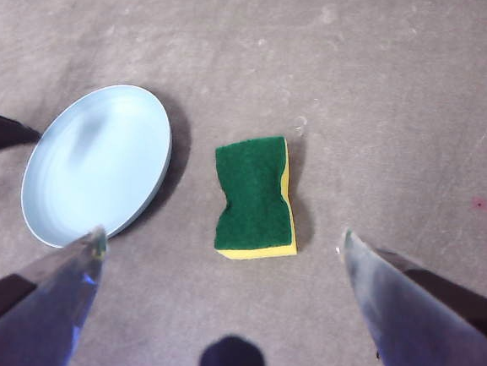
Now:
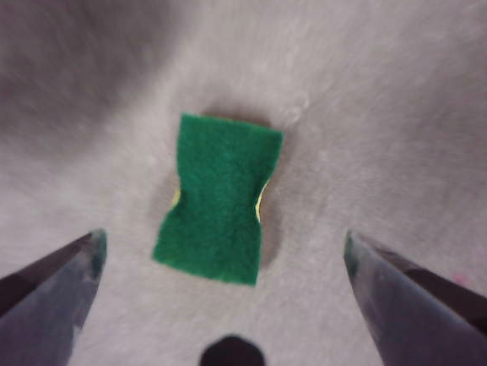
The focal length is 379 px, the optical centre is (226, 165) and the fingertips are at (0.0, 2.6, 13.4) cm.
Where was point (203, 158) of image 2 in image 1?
[233, 169]
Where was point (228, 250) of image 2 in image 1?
[264, 222]
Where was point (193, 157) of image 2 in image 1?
[227, 171]
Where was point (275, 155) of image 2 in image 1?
[282, 152]
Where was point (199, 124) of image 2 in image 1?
[226, 149]
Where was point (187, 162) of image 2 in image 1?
[224, 176]
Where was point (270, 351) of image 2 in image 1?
[331, 309]
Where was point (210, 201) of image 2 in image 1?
[245, 194]
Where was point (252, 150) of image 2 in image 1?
[265, 153]
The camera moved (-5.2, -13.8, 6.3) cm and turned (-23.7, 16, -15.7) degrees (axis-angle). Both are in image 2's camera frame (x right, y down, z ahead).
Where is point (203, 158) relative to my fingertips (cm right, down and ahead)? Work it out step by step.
Same point in image 1: (233, 169)
Lens distortion: small
Without the rotation = (233, 169) rotated by (23.7, -16, 15.7) degrees = (143, -12)
Shift in y = -12 - 158 = -170 px
Pixels from centre = -12 - 165 = -177 px
Depth = (focal length · move down - pixels from centre · move ahead) / shift = (379 · (-13.8) - (-177) · 6.3) / (-170) = (-5230.2 - (-1115.1)) / (-170) = -4115.1 / (-170) = 24.2 cm
Right of the camera = (x - centre x) · depth / focal length = (203 - 226) · 24.2 / 379 = -1.5 cm
Down from the camera = (y - centre y) · depth / focal length = (158 - 165) · 24.2 / 379 = -0.4 cm
From the fingertips = (right, down, depth) - fingertips = (-1.5, -0.4, 24.2) - (0.0, 2.6, 13.4) = (-1.5, -3.0, 10.8) cm
Between the fingers? no
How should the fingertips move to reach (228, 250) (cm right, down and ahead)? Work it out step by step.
Same point in image 1: (264, 222)
Lens distortion: small
Without the rotation = (264, 222) rotated by (23.7, -16, 15.7) degrees = (162, 56)
Shift in y = 56 - 250 = -194 px
Pixels from centre = 56 - 165 = -109 px
Depth = (focal length · move down - pixels from centre · move ahead) / shift = (379 · (-13.8) - (-109) · 6.3) / (-194) = (-5230.2 - (-686.7)) / (-194) = -4543.5 / (-194) = 23.4 cm
Right of the camera = (x - centre x) · depth / focal length = (228 - 226) · 23.4 / 379 = 0.1 cm
Down from the camera = (y - centre y) · depth / focal length = (250 - 165) · 23.4 / 379 = 5.2 cm
From the fingertips = (right, down, depth) - fingertips = (0.1, 5.2, 23.4) - (0.0, 2.6, 13.4) = (0.1, 2.6, 10.0) cm
Between the fingers? no
